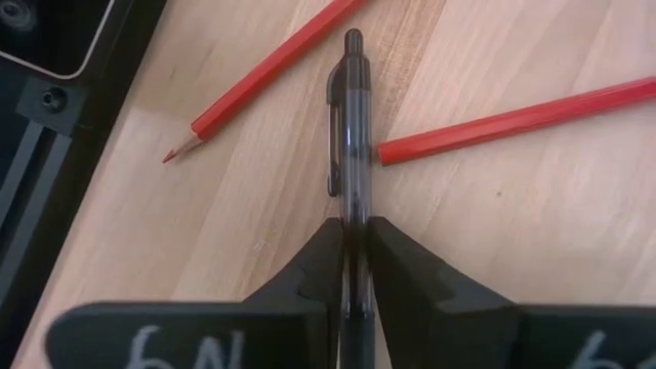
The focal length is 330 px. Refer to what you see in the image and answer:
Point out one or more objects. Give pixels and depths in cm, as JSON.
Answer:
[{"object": "black pen", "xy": [352, 123], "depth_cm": 9.5}]

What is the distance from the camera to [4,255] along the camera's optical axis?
115mm

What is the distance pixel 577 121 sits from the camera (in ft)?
0.302

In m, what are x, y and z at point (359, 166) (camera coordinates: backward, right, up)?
(-0.095, 0.008, 0.005)

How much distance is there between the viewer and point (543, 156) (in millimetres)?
93

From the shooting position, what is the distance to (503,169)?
0.309 feet

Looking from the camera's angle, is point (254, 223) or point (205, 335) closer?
point (205, 335)

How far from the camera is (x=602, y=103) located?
0.088 m

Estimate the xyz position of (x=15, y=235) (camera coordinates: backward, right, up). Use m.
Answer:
(-0.114, -0.108, -0.018)

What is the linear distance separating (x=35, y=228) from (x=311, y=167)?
0.097 meters

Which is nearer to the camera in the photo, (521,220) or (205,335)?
(205,335)

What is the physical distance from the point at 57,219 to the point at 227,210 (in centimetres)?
6.2

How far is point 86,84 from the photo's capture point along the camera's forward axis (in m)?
0.106

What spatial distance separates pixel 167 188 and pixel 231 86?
0.040 meters

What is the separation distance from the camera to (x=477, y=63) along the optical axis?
3.74 inches

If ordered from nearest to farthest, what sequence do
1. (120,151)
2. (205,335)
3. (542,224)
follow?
(205,335)
(542,224)
(120,151)

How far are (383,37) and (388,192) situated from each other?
4.6 centimetres

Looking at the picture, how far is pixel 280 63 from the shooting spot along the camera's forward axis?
0.098m
